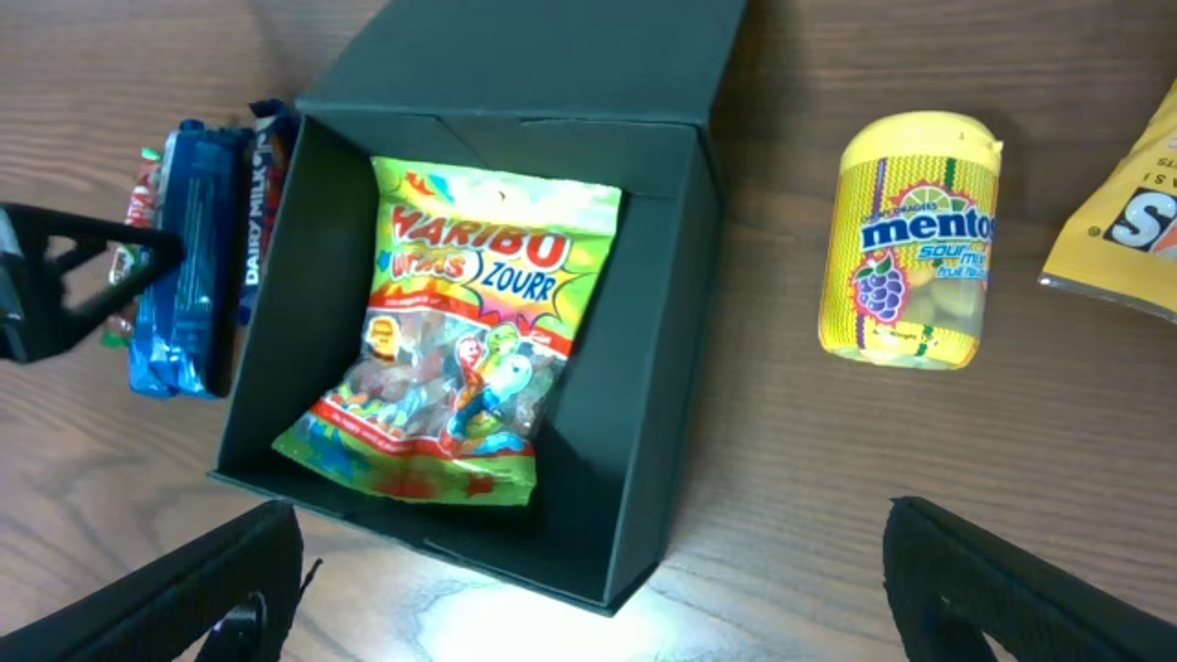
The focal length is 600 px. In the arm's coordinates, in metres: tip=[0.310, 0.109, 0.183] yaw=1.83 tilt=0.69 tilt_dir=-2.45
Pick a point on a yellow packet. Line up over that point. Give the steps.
Yellow packet: pixel (1113, 256)
Where the gripper would land: (722, 479)
Gap right in the image ≈ 0.152 m
Gap up in the image ≈ 0.086 m
Image right, in the arm's axes = (cos(yaw), sin(yaw)) = (cos(1.83), sin(1.83)) = (-0.256, 0.967)
Image up, in the arm's axes = (-sin(yaw), cos(yaw)) = (-0.967, -0.256)
Move = gap right · image right + gap up · image up = 0.152 · (-0.256, 0.967) + 0.086 · (-0.967, -0.256) = (-0.122, 0.125) m
Goal = tip + move = (0.310, 0.109) + (-0.122, 0.125) = (0.188, 0.234) m
Distance to move = √((-0.122)² + 0.125²) = 0.175 m
Lined up to begin with (within 0.02 m)? 0.175 ≥ 0.02, so no
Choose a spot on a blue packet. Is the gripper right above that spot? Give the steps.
Blue packet: pixel (181, 302)
Where the gripper would land: (722, 479)
Gap right in the image ≈ -0.317 m
Gap up in the image ≈ 0.099 m
Image right, in the arm's axes = (cos(yaw), sin(yaw)) = (cos(1.83), sin(1.83)) = (-0.256, 0.967)
Image up, in the arm's axes = (-sin(yaw), cos(yaw)) = (-0.967, -0.256)
Move = gap right · image right + gap up · image up = -0.317 · (-0.256, 0.967) + 0.099 · (-0.967, -0.256) = (-0.015, -0.332) m
Goal = tip + move = (0.310, 0.109) + (-0.015, -0.332) = (0.295, -0.223) m
Distance to move = √((-0.015)² + (-0.332)²) = 0.332 m
Lined up (within 0.02 m)? 0.332 ≥ 0.02, so no
